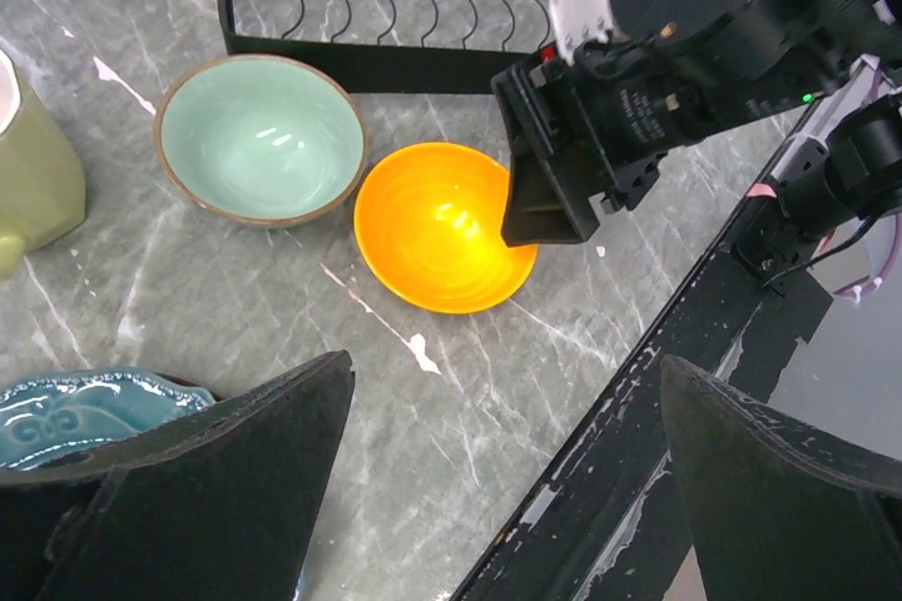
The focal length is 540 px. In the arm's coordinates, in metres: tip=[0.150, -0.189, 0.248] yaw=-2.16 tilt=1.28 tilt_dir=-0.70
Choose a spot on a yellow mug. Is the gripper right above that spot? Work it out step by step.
Yellow mug: at (40, 193)
Going straight down, the gripper lands at: (399, 451)
Gap right in the picture ≈ -0.206 m
Gap up in the picture ≈ 0.117 m
Picture right, in the arm's axes = (cos(yaw), sin(yaw)) = (cos(-2.16), sin(-2.16)) = (-0.556, -0.831)
Picture up, in the arm's axes = (-sin(yaw), cos(yaw)) = (0.831, -0.556)
Move = gap right × picture right + gap up × picture up = -0.206 × (-0.556, -0.831) + 0.117 × (0.831, -0.556) = (0.212, 0.106) m
Goal = tip + move = (0.150, -0.189) + (0.212, 0.106) = (0.362, -0.083) m
Length of the move = √(0.212² + 0.106²) = 0.237 m
Lined up (within 0.02 m)? 0.237 ≥ 0.02, so no
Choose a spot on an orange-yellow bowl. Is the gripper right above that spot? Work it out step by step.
Orange-yellow bowl: at (427, 213)
Going straight down, the gripper lands at: (399, 451)
Gap right in the picture ≈ 0.002 m
Gap up in the picture ≈ 0.163 m
Picture right, in the arm's axes = (cos(yaw), sin(yaw)) = (cos(-2.16), sin(-2.16)) = (-0.556, -0.831)
Picture up, in the arm's axes = (-sin(yaw), cos(yaw)) = (0.831, -0.556)
Move = gap right × picture right + gap up × picture up = 0.002 × (-0.556, -0.831) + 0.163 × (0.831, -0.556) = (0.134, -0.092) m
Goal = tip + move = (0.150, -0.189) + (0.134, -0.092) = (0.284, -0.281) m
Length of the move = √(0.134² + (-0.092)²) = 0.163 m
Lined up (within 0.02 m)? 0.163 ≥ 0.02, so no
